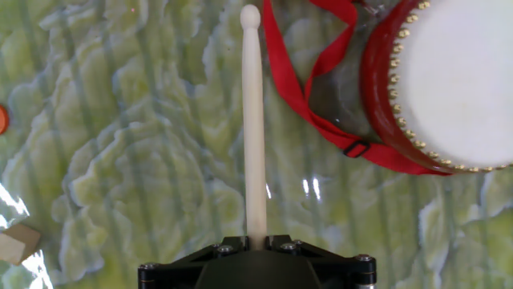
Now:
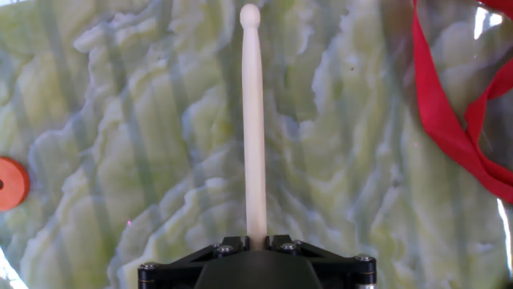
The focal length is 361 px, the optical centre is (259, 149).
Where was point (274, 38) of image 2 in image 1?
[176, 25]
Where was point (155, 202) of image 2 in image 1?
[94, 137]
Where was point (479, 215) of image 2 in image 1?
[320, 156]
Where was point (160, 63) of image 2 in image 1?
[97, 39]
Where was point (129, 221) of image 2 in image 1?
[76, 150]
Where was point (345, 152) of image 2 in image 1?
[226, 107]
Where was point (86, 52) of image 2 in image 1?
[48, 30]
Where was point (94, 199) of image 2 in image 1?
[53, 133]
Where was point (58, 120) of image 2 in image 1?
[28, 77]
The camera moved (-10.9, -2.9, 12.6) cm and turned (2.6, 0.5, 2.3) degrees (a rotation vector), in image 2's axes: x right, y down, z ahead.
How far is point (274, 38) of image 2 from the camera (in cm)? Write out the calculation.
In image 1: (176, 25)
Lens distortion: small
Without the rotation = (176, 25) rotated by (-2.6, -0.5, -2.3) degrees = (169, 46)
Disparity in x = 169 − 274 = -105 px
Pixels from centre = 169 − 259 = -90 px
Depth = (focal length × move right − pixels from centre × move ahead) / disparity = (361 × (-10.9) − (-90) × 12.6) / (-105) = (-3934.9 − (-1134)) / (-105) = -2800.9 / (-105) = 26.7 cm
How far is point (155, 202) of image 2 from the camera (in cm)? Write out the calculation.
In image 1: (94, 137)
Lens distortion: small
Without the rotation = (94, 137) rotated by (-2.6, -0.5, -2.3) degrees = (90, 160)
Disparity in x = 90 − 155 = -65 px
Pixels from centre = 90 − 259 = -169 px
Depth = (focal length × move right − pixels from centre × move ahead) / disparity = (361 × (-10.9) − (-169) × 12.6) / (-65) = (-3934.9 − (-2129.4)) / (-65) = -1805.5 / (-65) = 27.8 cm
